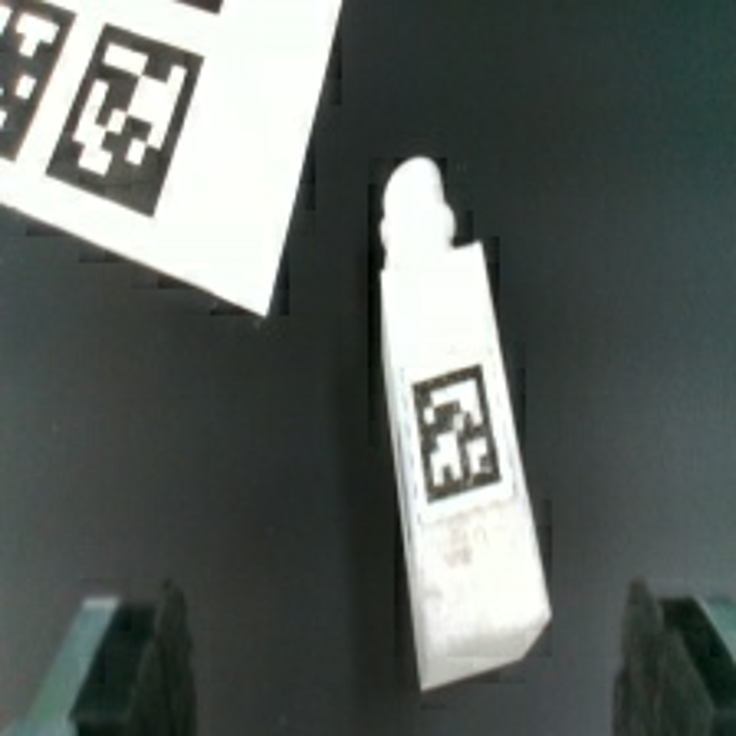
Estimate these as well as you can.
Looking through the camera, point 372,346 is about 18 centimeters away.
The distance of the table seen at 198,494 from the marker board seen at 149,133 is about 9 centimeters.
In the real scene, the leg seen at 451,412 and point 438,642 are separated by 3 centimeters, point to point.
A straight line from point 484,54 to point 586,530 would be 12 centimeters long.
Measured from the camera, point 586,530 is 16 centimeters away.
